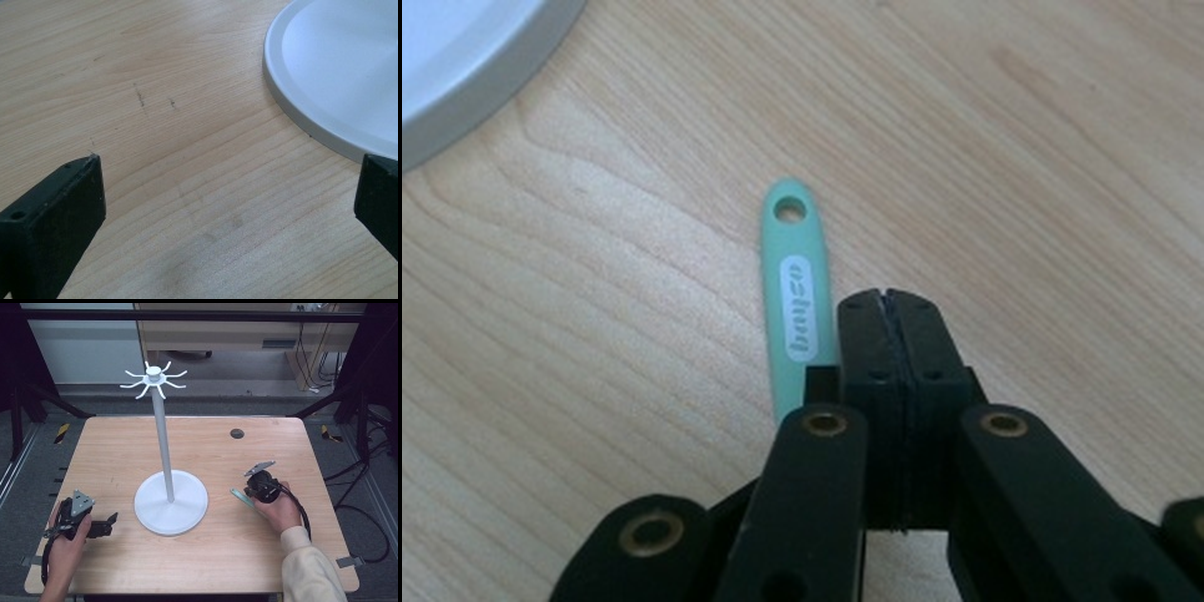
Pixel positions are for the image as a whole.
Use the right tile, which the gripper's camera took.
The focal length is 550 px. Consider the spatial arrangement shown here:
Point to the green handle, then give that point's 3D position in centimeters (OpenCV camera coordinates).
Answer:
[794, 294], at (-0.2, -0.1, 12.5)

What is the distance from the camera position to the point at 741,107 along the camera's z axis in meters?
0.145

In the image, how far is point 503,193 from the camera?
13.5 cm

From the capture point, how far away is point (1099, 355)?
0.128m

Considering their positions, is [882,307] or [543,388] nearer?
[882,307]

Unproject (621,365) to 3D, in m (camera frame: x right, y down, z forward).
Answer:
(-0.040, 0.014, 0.124)

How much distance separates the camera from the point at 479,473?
11.7 cm

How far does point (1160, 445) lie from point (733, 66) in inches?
5.66

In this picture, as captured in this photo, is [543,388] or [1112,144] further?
[1112,144]

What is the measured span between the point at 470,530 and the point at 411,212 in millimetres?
74

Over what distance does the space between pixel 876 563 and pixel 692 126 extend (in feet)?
0.370

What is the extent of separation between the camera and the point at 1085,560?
1.87 inches

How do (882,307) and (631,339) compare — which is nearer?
(882,307)

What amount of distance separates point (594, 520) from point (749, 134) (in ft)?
0.319

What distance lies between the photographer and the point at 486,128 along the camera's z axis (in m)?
0.140

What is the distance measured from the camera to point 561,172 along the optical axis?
0.137m

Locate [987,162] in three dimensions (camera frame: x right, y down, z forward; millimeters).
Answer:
(50, -37, 143)

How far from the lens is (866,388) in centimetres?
7.7
